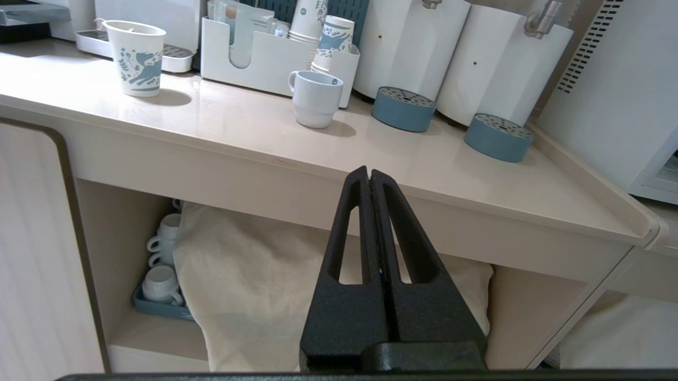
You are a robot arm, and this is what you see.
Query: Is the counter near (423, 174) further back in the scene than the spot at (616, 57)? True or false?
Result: False
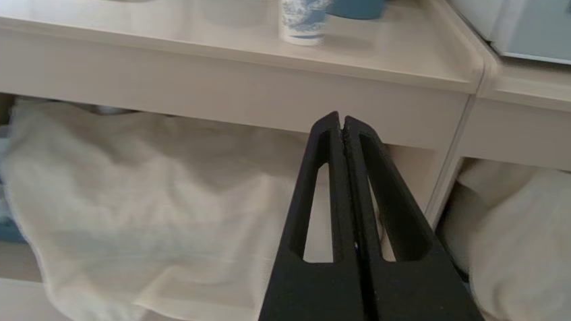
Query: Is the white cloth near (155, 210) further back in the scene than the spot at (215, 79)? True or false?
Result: True
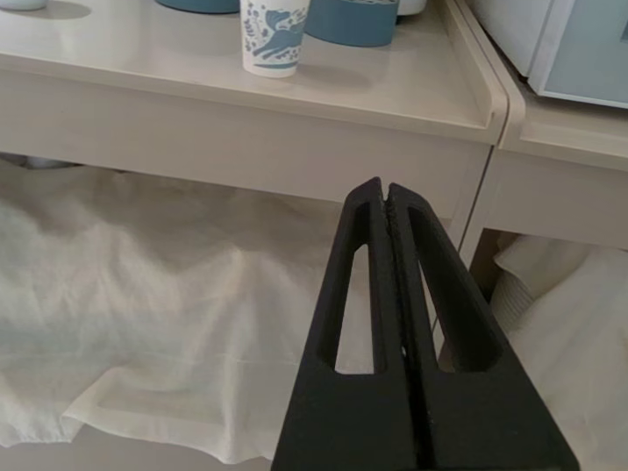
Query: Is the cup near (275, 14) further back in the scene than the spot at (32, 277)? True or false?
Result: False
